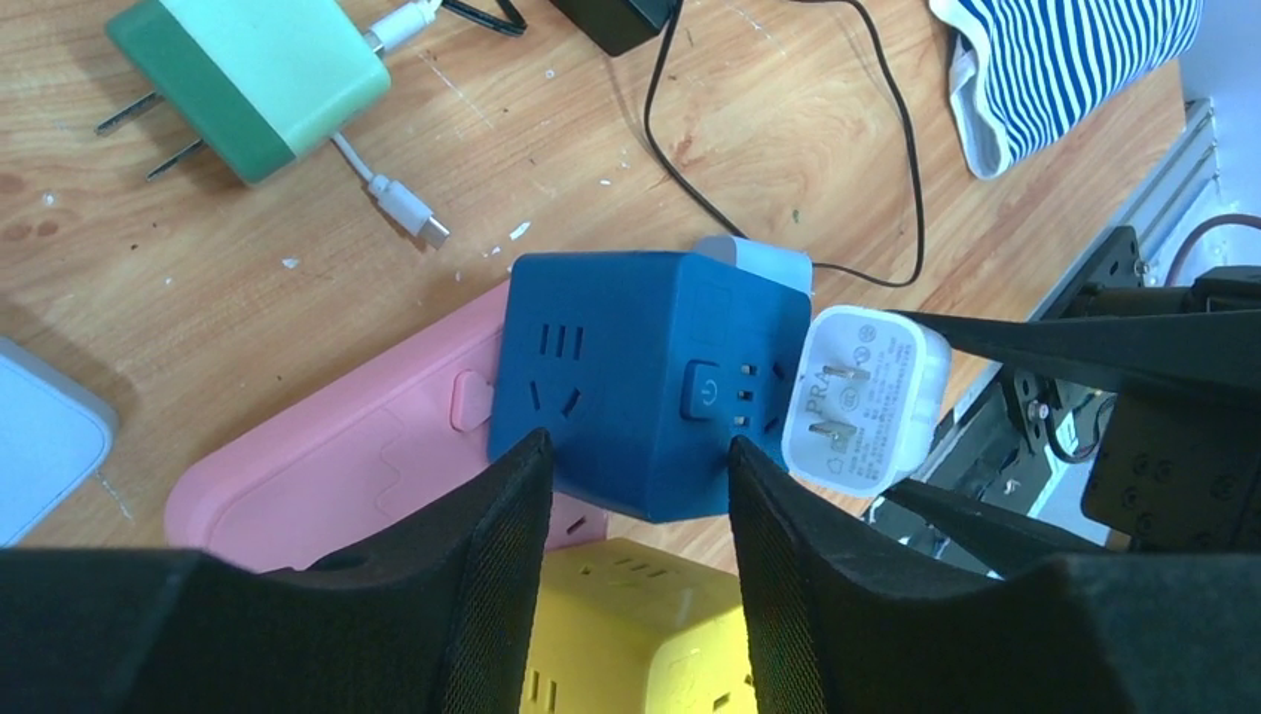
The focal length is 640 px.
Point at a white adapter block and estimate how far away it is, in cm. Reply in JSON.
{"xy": [873, 371], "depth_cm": 14.4}
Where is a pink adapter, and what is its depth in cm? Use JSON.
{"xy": [356, 457], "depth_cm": 15.2}
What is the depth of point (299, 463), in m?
0.144
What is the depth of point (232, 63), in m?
0.143
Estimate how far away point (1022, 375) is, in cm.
40.1
